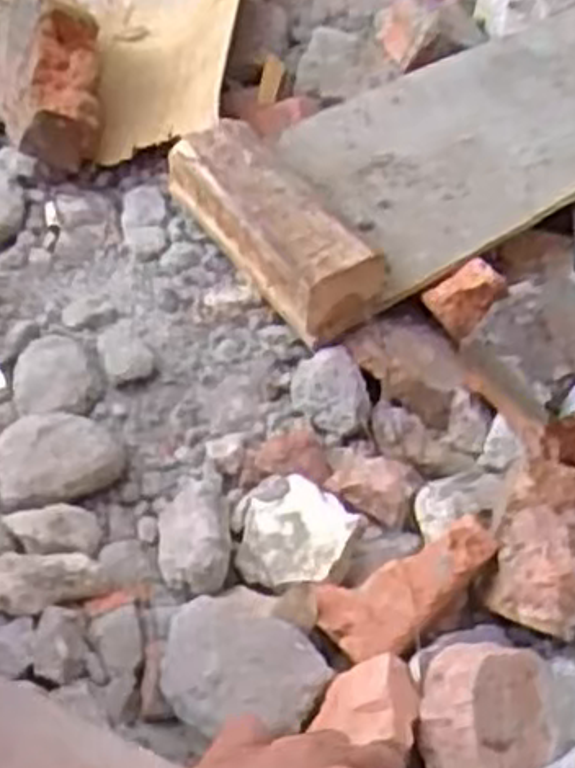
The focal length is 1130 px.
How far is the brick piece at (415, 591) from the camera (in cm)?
54.5
